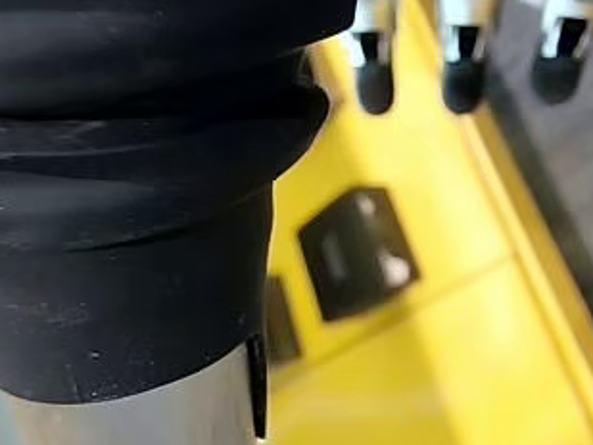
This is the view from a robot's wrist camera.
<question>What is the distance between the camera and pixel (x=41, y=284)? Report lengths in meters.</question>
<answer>0.055 meters</answer>
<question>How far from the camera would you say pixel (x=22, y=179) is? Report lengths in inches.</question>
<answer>2.0 inches</answer>
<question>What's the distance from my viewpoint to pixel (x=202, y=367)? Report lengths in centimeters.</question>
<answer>6.4 centimeters</answer>
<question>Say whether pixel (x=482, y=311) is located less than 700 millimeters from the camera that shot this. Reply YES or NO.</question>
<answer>YES</answer>
